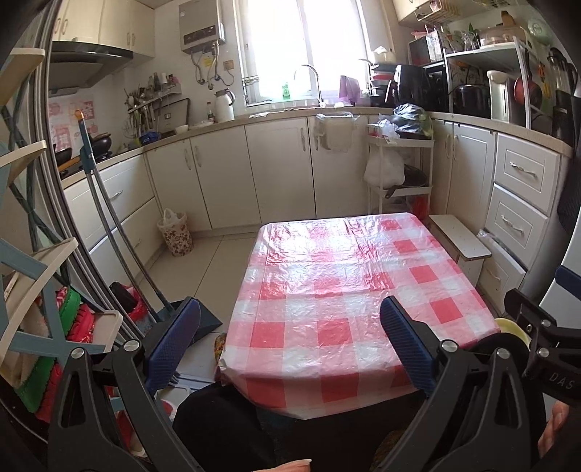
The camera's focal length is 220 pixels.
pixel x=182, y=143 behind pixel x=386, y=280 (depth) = 80.6 cm.
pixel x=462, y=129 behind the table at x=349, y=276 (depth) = 27.9 cm.
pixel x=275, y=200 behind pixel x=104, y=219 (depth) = 90.5 cm.
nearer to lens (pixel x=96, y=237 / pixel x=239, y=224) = Pixel x=96, y=237.
